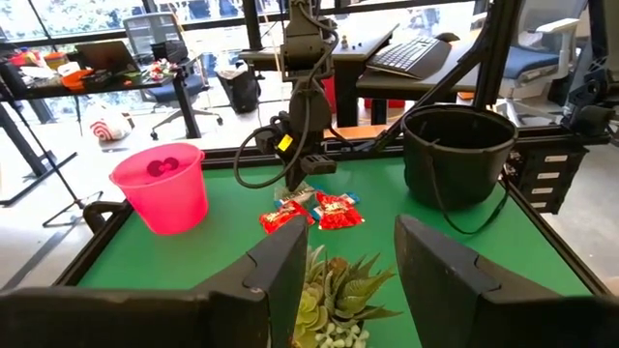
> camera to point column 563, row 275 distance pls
About 41.1 cm.
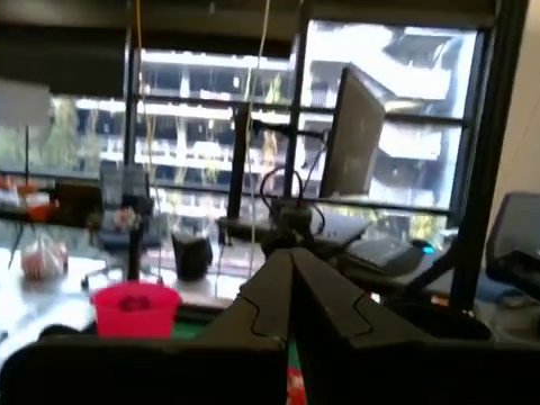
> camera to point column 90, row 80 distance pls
About 328.8 cm.
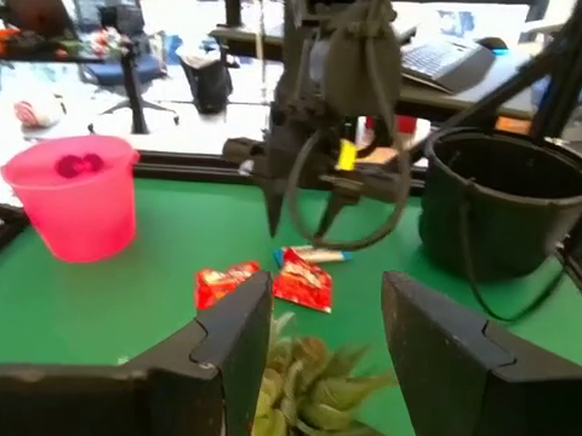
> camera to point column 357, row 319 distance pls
About 42.1 cm.
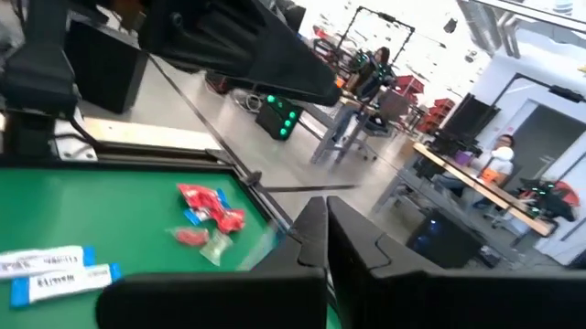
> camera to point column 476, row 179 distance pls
About 256.5 cm.
